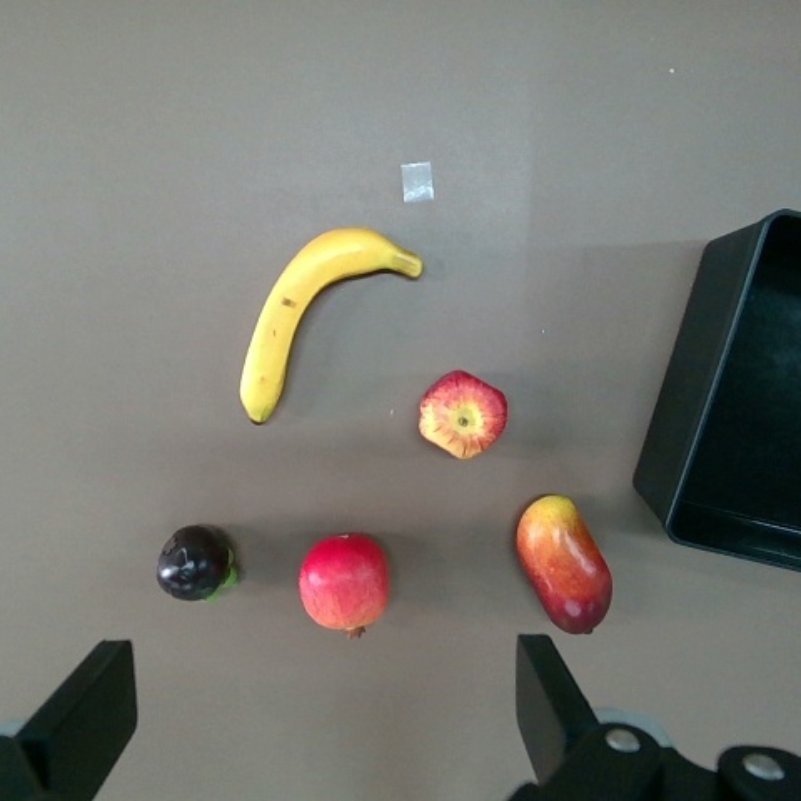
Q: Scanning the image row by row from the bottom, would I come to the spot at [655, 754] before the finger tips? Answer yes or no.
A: yes
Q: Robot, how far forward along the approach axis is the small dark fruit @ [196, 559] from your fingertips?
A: 0.356 meters
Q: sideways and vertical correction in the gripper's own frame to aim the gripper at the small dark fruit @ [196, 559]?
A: 0.133 meters left, 0.094 meters down
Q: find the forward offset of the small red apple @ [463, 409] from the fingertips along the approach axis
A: 0.330 meters
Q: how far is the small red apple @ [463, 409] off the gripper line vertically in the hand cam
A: 0.032 meters up
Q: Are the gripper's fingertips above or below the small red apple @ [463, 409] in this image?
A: below
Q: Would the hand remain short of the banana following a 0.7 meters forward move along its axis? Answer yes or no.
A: no
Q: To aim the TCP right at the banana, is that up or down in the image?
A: up
